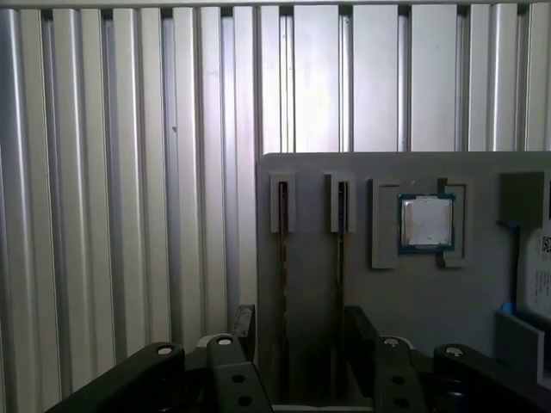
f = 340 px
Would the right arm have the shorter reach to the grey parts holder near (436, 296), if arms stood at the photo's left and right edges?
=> Yes.
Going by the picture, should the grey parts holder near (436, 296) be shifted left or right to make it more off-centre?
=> Right.
